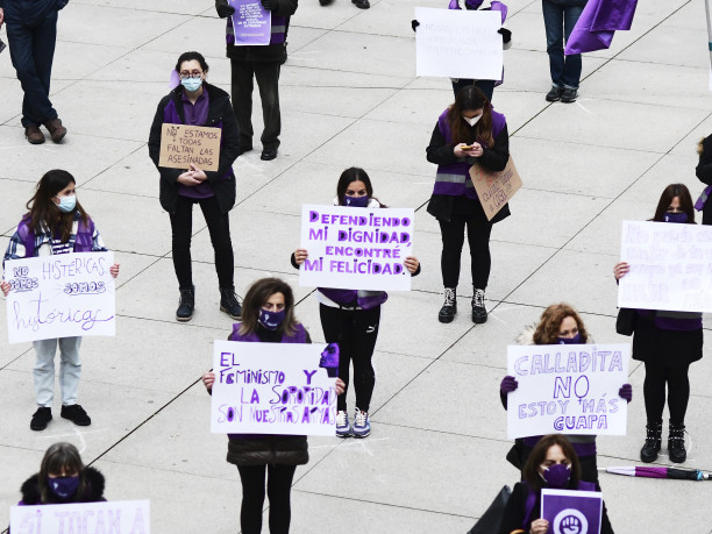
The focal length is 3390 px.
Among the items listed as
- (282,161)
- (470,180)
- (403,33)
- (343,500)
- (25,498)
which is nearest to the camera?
(25,498)

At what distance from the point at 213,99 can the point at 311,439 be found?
133 inches

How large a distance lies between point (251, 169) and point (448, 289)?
5.46 m

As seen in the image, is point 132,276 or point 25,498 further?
point 132,276

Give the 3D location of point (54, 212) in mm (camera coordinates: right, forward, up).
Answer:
(-1748, 19630, 317)

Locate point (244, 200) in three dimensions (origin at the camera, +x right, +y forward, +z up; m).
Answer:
(-0.88, 26.81, 0.52)

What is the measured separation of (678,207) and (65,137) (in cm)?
1114

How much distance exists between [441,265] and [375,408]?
2.98 meters

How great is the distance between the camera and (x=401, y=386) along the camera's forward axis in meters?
21.3

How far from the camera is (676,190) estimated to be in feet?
62.3

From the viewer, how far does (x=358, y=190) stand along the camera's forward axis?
63.8ft

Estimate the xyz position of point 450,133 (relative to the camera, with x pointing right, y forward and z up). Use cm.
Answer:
(62, 2201, 87)

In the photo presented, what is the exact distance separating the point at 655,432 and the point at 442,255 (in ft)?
12.1

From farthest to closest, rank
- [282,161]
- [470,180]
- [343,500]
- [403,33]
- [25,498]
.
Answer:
[403,33]
[282,161]
[470,180]
[343,500]
[25,498]

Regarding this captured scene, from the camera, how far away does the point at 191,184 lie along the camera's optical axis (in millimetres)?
22347

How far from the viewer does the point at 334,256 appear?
1944cm

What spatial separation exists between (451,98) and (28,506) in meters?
17.0

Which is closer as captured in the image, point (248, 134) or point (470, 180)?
point (470, 180)

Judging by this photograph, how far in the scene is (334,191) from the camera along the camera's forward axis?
27.0 metres

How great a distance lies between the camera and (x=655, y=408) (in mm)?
19277

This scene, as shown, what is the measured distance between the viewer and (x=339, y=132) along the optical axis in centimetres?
2963

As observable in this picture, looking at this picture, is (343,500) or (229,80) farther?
(229,80)

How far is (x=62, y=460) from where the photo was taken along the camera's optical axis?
577 inches
